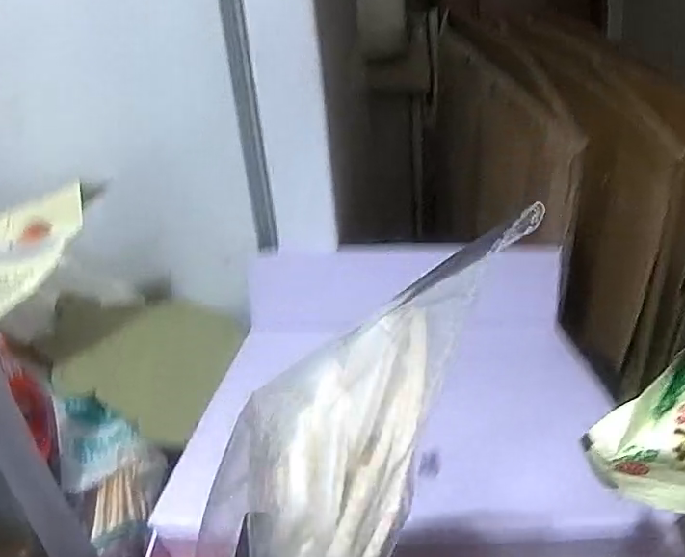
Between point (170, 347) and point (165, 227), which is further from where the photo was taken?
point (165, 227)

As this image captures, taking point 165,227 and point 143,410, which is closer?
point 143,410

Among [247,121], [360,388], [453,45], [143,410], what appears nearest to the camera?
[360,388]

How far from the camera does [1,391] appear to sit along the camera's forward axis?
0.528 ft

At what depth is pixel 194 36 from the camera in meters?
0.34

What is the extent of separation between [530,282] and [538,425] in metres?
0.15

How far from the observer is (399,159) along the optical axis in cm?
109.0

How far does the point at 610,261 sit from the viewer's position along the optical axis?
47.7 cm

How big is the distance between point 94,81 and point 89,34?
0.03m

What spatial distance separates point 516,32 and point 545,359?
2.235 feet

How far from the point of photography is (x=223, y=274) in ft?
1.41

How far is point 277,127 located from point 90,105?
0.13 m

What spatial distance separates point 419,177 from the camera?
3.647 feet

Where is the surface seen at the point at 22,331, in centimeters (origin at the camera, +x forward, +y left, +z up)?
(31.6, 19.0, -2.6)

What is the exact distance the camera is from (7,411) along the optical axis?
0.16 m

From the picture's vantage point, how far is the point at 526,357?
35.9cm

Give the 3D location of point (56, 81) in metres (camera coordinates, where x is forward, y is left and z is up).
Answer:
(0.356, 0.190, 0.142)

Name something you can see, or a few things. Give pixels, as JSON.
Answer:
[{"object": "clear plastic bag", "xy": [343, 440]}]
